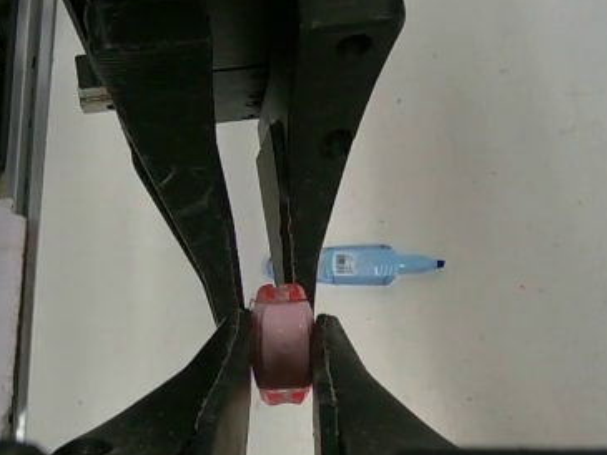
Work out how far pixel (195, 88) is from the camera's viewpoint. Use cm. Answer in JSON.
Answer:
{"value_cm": 13.3}
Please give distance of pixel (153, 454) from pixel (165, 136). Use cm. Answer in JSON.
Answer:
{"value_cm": 8.6}
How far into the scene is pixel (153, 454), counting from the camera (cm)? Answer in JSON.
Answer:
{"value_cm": 7.2}
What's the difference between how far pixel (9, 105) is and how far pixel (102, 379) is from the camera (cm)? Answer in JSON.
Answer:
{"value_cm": 6.6}
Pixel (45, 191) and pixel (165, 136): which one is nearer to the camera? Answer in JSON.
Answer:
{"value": "pixel (165, 136)"}
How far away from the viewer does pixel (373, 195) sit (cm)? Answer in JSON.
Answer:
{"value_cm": 46.1}
